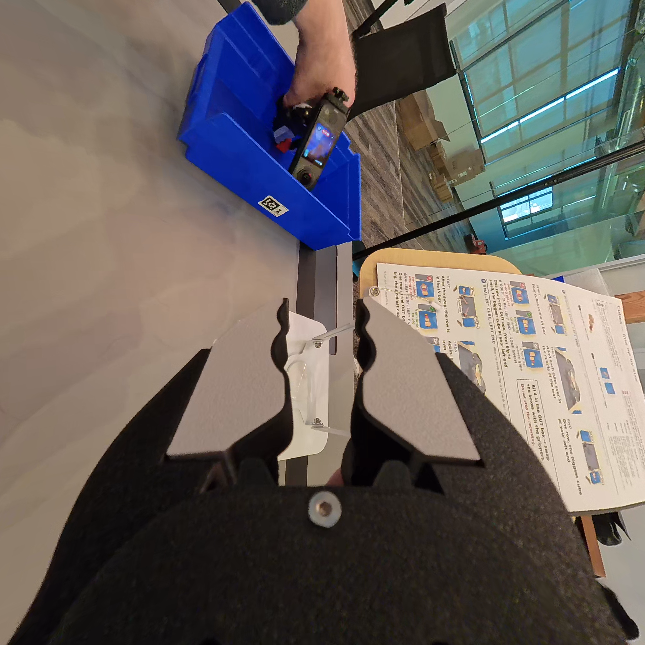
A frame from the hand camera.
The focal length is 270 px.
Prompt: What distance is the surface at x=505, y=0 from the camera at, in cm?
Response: 363.2

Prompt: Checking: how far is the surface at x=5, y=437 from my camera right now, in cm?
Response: 20.2

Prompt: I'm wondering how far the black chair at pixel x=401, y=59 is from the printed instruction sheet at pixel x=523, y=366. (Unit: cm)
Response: 132.5

